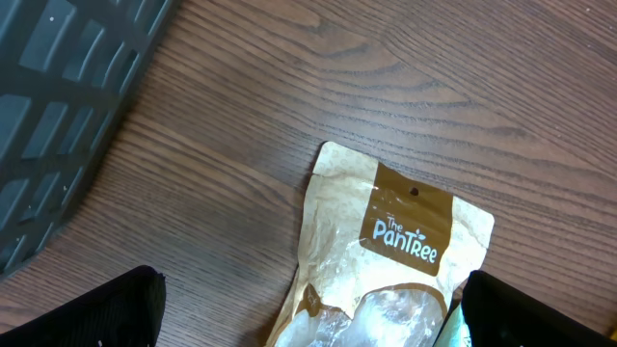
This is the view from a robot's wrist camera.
To grasp the tan pouch at (395,237), the jaws have to slide right.
Along the camera's viewing axis, the tan pouch at (395,237) is 8.5 inches out.
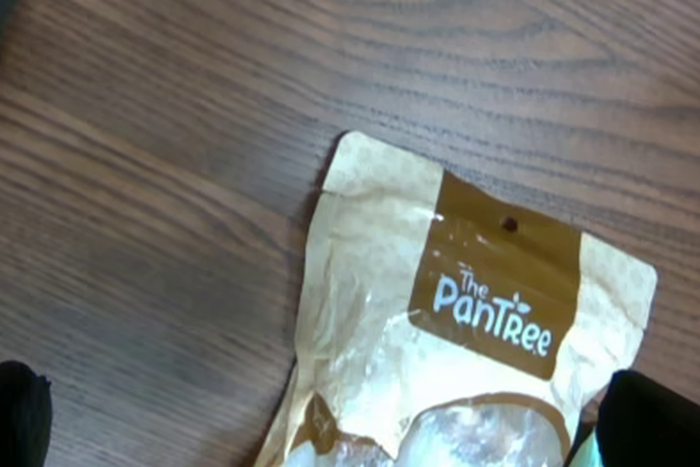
To grasp the tan pouch at (475,308), the jaws have to slide right.
Along the camera's viewing axis, the tan pouch at (475,308) is 8.5 inches out.
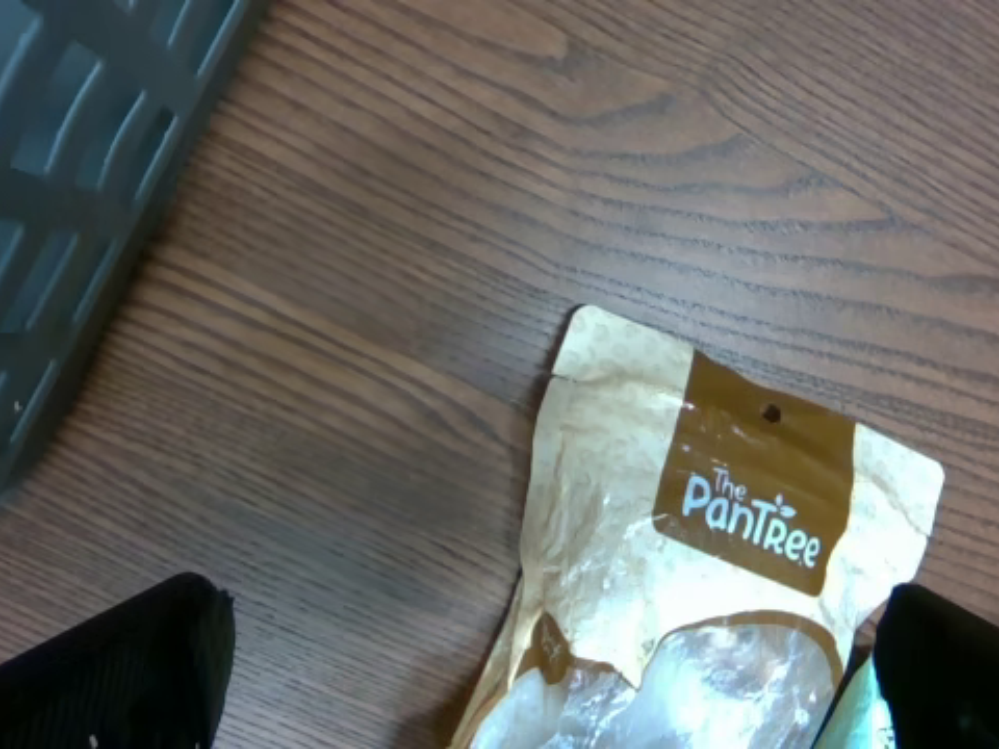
To grasp the tan Pantree pouch at (731,510), the jaws have to slide right.
Along the camera's viewing axis, the tan Pantree pouch at (731,510) is 8.4 inches out.
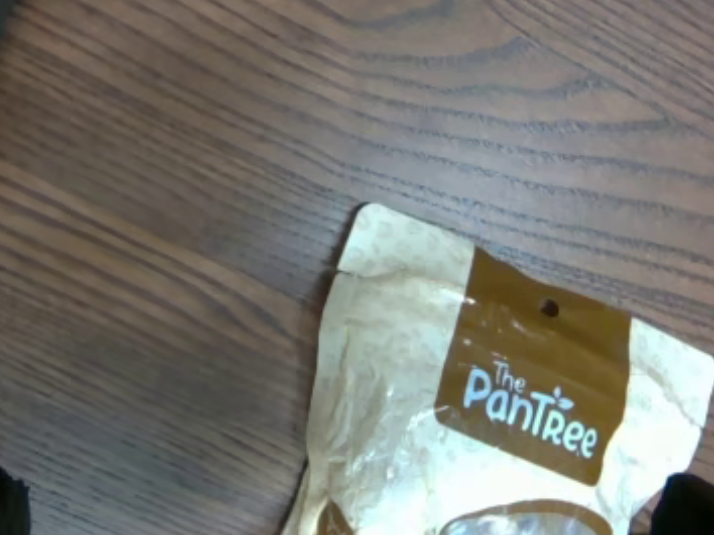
To grasp the tan Pantree pouch at (511,402), the jaws have to slide right.
Along the camera's viewing axis, the tan Pantree pouch at (511,402) is 8.4 inches out.
